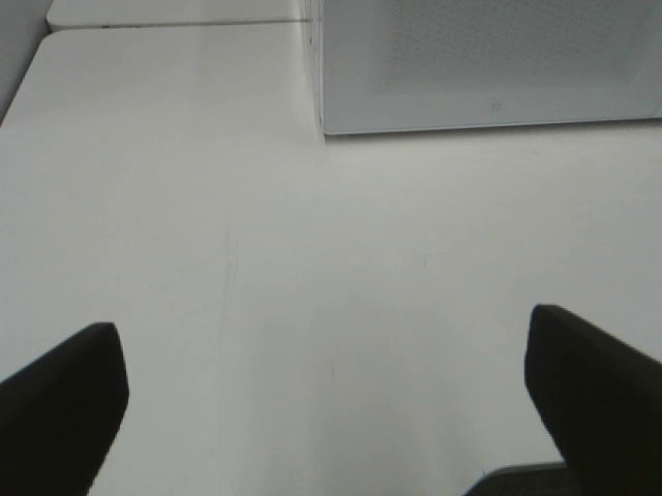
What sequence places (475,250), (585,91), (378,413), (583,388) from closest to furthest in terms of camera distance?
(583,388) < (378,413) < (475,250) < (585,91)

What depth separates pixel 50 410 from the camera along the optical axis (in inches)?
3.58

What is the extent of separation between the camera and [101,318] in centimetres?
41.4

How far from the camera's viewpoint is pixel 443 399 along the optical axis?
1.220 ft

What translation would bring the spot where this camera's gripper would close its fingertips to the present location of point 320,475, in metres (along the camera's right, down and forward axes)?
(-0.006, 0.134, 0.219)

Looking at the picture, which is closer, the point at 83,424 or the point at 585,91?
the point at 83,424

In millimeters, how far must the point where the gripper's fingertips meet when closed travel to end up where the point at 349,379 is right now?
274

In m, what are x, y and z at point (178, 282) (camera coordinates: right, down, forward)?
(-0.128, 0.049, 0.436)

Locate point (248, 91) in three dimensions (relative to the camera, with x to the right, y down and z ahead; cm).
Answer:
(-9.5, -15.8, 60.3)

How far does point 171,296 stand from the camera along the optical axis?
16.84 inches

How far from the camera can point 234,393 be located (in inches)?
14.76

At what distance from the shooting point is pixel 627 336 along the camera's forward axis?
1.323 ft

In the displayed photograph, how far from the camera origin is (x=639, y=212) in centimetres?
48.4

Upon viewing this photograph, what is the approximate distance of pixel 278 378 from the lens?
38.2 cm

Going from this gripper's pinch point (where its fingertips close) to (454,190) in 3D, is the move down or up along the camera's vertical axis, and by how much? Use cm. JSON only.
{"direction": "up", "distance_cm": 6.6}

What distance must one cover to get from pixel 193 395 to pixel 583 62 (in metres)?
0.459

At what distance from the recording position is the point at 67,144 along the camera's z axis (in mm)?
545

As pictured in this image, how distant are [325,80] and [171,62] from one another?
0.852ft

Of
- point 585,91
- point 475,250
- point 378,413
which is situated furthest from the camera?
point 585,91

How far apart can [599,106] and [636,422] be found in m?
0.531

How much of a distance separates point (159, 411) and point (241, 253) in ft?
0.477

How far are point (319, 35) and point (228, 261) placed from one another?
21.7cm

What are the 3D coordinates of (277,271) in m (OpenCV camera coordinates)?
(-0.045, 0.040, 0.443)

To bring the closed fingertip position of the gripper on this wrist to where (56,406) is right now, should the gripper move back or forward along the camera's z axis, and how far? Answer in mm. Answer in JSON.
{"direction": "back", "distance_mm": 28}

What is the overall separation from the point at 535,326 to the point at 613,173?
1.546 feet

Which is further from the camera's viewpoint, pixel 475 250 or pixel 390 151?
pixel 390 151

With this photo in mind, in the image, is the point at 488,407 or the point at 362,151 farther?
the point at 362,151
